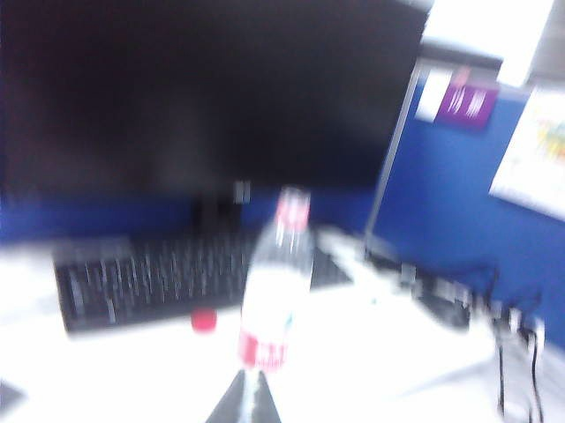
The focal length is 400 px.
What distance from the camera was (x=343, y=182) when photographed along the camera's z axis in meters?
0.754

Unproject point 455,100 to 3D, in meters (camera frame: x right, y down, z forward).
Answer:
(0.351, -0.240, 0.857)

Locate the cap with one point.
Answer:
(203, 320)

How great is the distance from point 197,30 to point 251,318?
0.342m

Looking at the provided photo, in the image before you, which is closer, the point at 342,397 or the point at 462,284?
the point at 342,397

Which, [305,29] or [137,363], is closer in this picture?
[137,363]

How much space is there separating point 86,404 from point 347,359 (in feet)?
0.930

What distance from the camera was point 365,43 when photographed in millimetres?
635

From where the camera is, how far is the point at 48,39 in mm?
403

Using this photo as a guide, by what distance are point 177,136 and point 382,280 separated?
40.9 centimetres

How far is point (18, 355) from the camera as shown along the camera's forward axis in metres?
0.386

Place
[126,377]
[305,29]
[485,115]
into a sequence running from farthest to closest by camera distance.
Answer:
[485,115]
[305,29]
[126,377]

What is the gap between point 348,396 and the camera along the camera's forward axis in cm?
43.7

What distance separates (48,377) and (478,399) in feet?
1.644

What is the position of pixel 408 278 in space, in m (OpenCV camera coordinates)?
(0.209, 0.118, 0.710)

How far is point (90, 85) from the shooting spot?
442mm

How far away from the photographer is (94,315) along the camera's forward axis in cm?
44.3

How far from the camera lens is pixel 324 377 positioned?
45.4 centimetres
